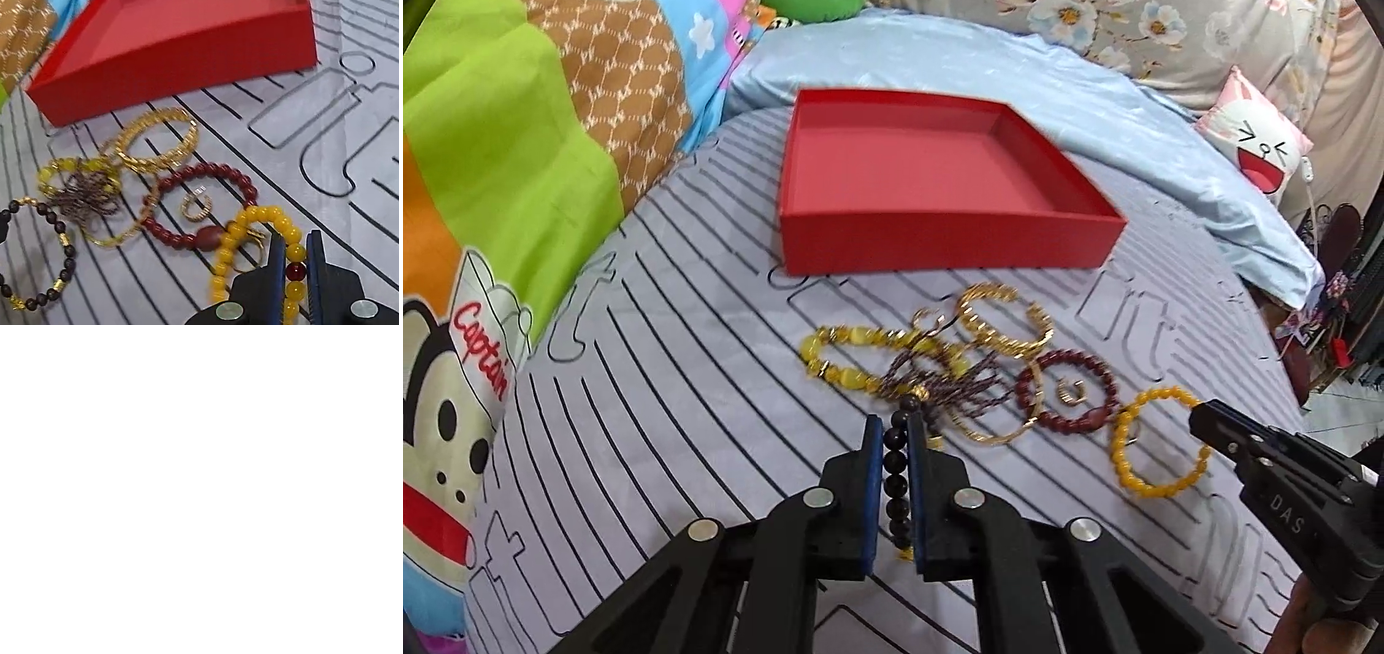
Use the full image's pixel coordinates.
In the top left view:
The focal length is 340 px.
(1) Checking: how far is the open red box seen at (185, 23) from my camera right now? Round it. Write numbers in words.
Solution: Thirty-three centimetres.
(2) Find the real distance, not the image one, between the purple tassel seen at (83, 198) and the open red box seen at (185, 23). Round it. Write numbers in words.
Solution: Twenty-one centimetres.
(3) distance from camera to the purple tassel seen at (83, 198)? Round it. Write numbers in words.
Solution: Twenty-one centimetres.
(4) Tell me the distance between the camera and the spot at (206, 189). Round it. Write numbers in words.
Solution: Twenty centimetres.
(5) The spot at (157, 189) is further than the spot at (140, 295) by how much? Round it. Write numbers in words.
Solution: Three centimetres.
(6) Need depth of the spot at (296, 49) from the camera. Round it. Write numbers in words.
Solution: Twenty-one centimetres.
(7) Next: the spot at (81, 264) or the spot at (17, 180), which is closer to the camera?
Solution: The spot at (81, 264).
